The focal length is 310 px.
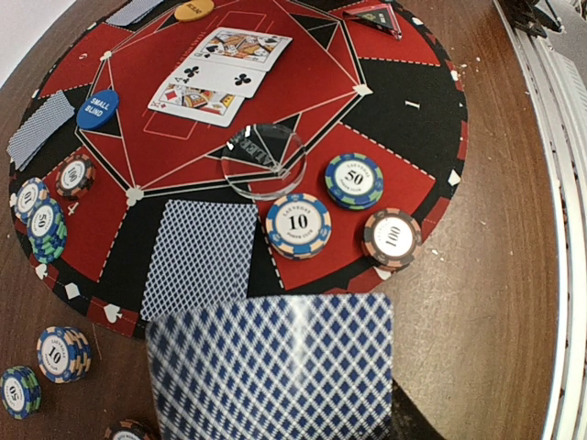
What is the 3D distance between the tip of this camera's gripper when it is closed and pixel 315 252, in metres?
0.101

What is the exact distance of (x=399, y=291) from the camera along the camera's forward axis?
0.192 metres

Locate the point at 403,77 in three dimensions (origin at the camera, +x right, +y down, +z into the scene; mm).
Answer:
(94, -141, 253)

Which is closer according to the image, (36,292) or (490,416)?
(490,416)

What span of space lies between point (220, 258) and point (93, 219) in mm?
114

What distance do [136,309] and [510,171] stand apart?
1.032ft

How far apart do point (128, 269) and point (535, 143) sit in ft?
1.223

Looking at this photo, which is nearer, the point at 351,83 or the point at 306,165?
the point at 306,165

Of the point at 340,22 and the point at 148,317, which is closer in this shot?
the point at 148,317

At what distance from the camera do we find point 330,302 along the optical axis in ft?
0.204

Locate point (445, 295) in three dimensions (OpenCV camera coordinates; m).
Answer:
(0.097, 0.045, 0.191)

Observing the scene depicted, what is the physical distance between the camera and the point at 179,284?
0.187m

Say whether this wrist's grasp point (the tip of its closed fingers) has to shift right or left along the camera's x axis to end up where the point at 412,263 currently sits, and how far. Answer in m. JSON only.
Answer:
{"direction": "right", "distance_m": 0.073}

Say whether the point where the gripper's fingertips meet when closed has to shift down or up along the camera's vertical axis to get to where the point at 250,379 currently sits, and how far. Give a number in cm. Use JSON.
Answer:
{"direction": "up", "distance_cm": 2.3}

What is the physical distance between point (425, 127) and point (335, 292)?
0.155 meters

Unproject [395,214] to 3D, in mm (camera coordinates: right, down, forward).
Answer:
(62, -10, 196)

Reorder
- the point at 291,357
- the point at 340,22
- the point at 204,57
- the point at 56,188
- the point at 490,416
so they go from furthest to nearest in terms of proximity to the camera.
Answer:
the point at 340,22 > the point at 204,57 > the point at 56,188 > the point at 490,416 > the point at 291,357

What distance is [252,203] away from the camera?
0.679 ft

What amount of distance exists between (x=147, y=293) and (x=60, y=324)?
8.7 cm

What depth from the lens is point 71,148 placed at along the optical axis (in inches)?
8.84

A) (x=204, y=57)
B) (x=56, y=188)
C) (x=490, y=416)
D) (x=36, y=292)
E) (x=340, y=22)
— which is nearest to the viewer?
(x=490, y=416)

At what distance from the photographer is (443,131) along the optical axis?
23.3 centimetres

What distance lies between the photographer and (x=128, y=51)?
0.879 feet

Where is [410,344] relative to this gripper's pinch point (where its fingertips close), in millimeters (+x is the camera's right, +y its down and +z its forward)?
(69, 21, 88)

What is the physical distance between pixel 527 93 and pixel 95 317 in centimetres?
46.4

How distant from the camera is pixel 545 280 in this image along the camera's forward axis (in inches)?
7.64

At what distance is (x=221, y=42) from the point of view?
0.260m
